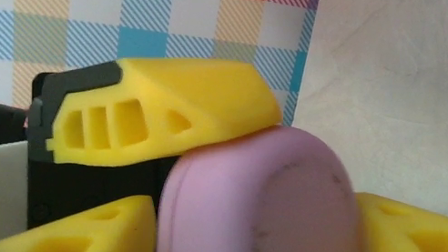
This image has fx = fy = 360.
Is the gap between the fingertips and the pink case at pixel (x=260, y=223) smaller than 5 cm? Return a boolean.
True
